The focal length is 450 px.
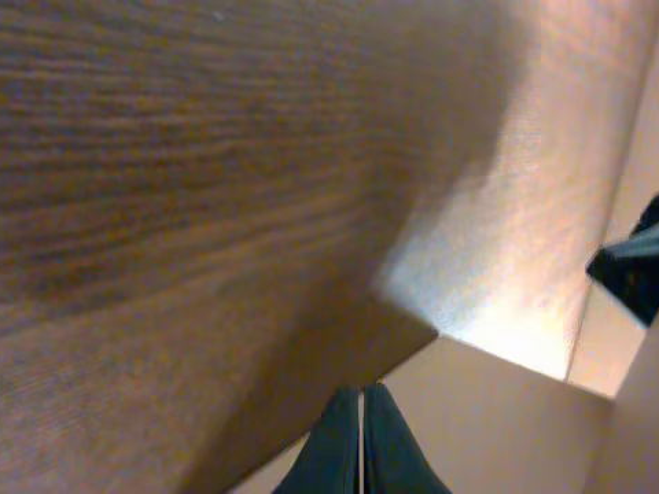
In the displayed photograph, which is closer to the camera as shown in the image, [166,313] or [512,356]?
[166,313]

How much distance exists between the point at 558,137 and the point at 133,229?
0.370 metres

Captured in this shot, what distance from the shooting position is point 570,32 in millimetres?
326

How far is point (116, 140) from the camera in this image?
0.103m

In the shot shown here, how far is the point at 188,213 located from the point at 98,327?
0.115 feet

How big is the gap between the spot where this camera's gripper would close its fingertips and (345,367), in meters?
0.105

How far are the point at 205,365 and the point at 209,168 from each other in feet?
0.195

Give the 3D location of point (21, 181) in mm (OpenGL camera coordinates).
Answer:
(-60, 13, -92)

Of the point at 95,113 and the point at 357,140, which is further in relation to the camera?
the point at 357,140

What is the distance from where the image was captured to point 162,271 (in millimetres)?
119

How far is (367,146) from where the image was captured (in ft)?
0.560

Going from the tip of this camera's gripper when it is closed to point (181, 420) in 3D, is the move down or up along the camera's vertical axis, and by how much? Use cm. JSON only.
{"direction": "down", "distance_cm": 1.8}

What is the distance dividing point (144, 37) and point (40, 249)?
5.1cm

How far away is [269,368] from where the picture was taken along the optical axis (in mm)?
161

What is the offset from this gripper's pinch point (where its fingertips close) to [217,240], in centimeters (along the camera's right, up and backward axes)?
(-3.9, 3.6, -3.5)

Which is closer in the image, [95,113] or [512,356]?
[95,113]

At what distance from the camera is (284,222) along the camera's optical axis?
14.8 cm

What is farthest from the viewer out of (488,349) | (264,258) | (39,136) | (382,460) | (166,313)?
(488,349)

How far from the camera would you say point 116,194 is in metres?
0.105

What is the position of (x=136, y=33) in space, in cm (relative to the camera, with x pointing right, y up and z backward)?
(-4.2, 4.7, -10.0)

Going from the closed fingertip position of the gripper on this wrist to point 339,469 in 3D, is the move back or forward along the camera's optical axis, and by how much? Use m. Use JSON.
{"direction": "back", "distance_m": 0.035}

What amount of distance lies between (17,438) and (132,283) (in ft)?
0.133

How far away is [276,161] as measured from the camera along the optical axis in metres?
0.139

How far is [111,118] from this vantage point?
101mm

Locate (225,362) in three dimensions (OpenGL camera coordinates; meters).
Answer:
(-0.033, -0.037, -0.144)

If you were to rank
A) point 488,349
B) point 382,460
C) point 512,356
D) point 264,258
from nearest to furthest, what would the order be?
point 382,460 → point 264,258 → point 488,349 → point 512,356

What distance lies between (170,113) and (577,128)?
422 millimetres
